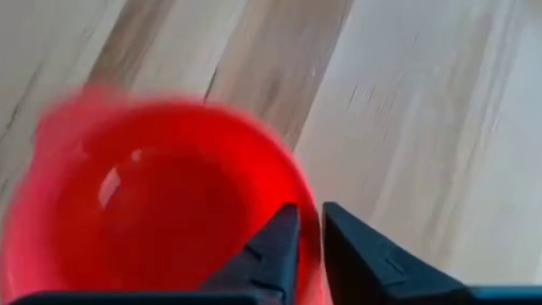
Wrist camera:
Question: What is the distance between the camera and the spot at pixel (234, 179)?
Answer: 12.7 cm

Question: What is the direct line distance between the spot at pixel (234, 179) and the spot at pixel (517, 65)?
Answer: 15.7 cm

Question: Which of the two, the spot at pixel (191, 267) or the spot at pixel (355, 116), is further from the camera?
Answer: the spot at pixel (355, 116)

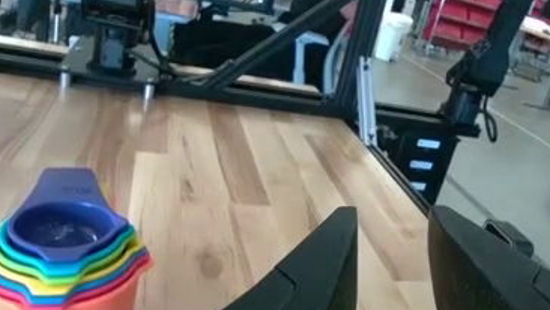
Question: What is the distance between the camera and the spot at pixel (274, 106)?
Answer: 79.4 cm

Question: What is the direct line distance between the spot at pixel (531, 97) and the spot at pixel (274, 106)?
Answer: 426.3 cm

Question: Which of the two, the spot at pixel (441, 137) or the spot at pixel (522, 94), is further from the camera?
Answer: the spot at pixel (522, 94)

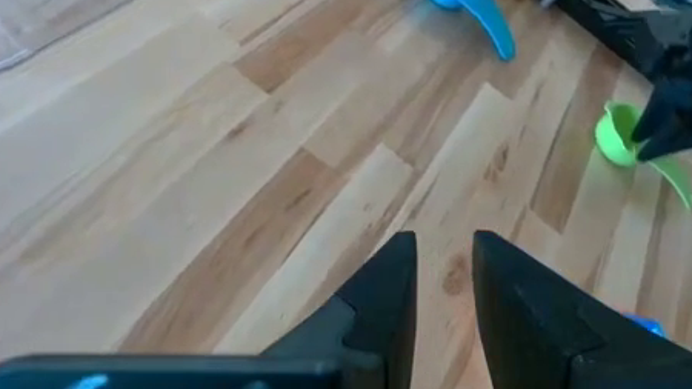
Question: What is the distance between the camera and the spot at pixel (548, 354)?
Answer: 6.4 cm

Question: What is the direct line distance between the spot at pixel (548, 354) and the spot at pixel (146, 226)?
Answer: 29.6 cm

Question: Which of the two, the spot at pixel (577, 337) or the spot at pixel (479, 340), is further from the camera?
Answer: the spot at pixel (479, 340)

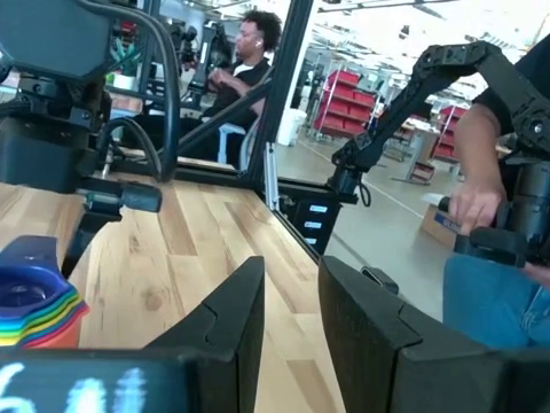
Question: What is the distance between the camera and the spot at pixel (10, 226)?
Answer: 43.8 cm

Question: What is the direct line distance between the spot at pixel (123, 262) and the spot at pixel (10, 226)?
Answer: 14.8 cm

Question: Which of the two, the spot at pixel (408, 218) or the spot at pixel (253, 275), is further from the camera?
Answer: the spot at pixel (408, 218)

